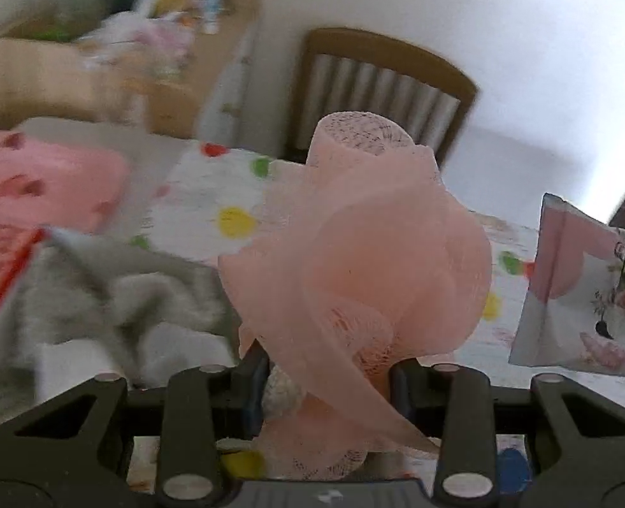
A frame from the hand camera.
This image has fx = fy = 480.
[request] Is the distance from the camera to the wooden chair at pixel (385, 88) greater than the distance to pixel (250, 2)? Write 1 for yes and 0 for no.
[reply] 1
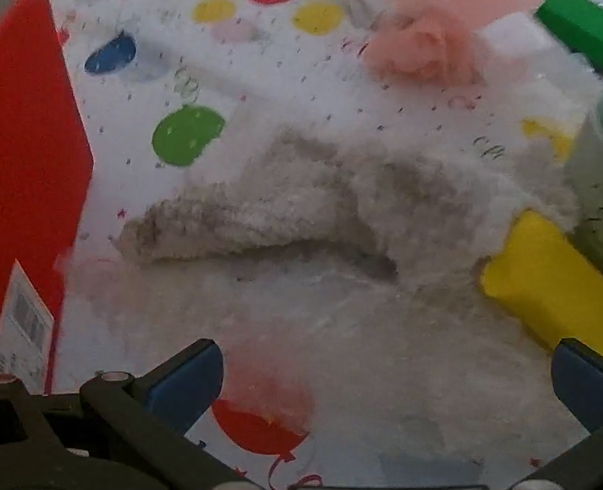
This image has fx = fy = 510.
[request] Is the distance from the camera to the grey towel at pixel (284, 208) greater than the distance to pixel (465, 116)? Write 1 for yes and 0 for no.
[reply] 0
